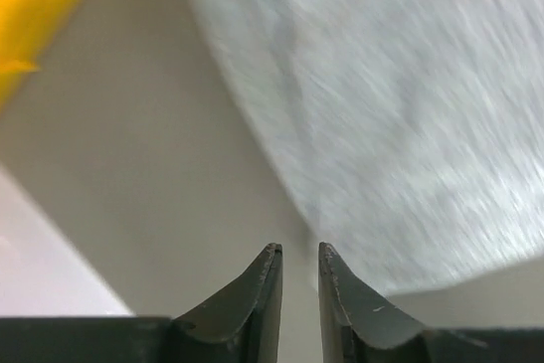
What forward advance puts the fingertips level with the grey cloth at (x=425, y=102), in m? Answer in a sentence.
To be level with the grey cloth at (x=425, y=102), the gripper must still advance 0.081 m.
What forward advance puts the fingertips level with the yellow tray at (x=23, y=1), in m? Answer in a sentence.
To be level with the yellow tray at (x=23, y=1), the gripper must still advance 0.114 m.
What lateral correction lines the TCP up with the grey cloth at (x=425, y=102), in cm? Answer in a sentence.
Lining my fingers up with the grey cloth at (x=425, y=102) takes a sideways move of 6.2 cm to the right.
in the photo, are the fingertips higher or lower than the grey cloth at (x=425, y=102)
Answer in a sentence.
In the photo, the fingertips appear lower than the grey cloth at (x=425, y=102).
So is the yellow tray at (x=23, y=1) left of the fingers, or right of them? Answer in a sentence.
In this image, the yellow tray at (x=23, y=1) sits on the gripper's left.
